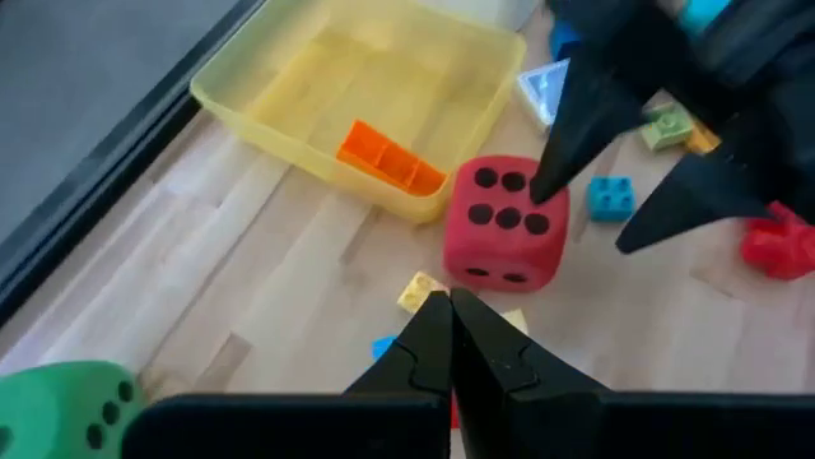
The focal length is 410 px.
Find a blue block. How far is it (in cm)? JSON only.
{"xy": [609, 195], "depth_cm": 34.1}
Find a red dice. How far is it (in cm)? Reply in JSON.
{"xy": [504, 233], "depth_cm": 27.4}
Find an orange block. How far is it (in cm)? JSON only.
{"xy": [369, 152], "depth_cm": 34.5}
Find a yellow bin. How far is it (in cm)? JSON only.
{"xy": [329, 63], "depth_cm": 45.2}
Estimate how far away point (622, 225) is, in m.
0.35
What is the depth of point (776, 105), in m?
0.17
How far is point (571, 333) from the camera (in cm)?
32.2
